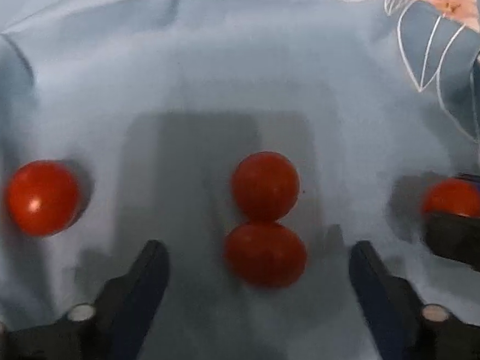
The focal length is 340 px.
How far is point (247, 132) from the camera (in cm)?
16.0
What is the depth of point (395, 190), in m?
0.16
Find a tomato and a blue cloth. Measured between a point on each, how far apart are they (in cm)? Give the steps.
Tomato: pixel (264, 182), depth ~ 12.6 cm
Blue cloth: pixel (161, 7), depth ~ 16.6 cm
Difference across the image ~ 10.9 cm
Depth difference = 16.6 - 12.6 = 4.0 cm
Straight-line distance = sqrt(difference across the image**2 + depth difference**2) = sqrt(10.9**2 + 4.0**2) = 11.6 cm
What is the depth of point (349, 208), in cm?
15.0
